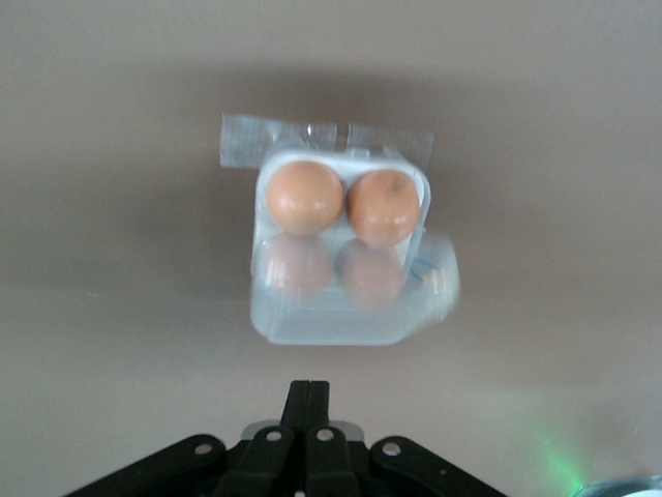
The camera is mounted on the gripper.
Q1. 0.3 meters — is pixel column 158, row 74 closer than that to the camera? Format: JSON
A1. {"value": true}

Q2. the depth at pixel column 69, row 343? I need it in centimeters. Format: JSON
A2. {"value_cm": 29.4}

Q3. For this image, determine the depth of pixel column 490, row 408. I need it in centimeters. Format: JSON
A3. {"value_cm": 44.4}

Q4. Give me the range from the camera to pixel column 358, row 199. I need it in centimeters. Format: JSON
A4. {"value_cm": 22.6}

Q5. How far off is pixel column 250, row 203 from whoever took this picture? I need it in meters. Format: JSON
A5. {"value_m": 0.260}

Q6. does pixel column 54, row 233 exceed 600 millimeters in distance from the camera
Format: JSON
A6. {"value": false}

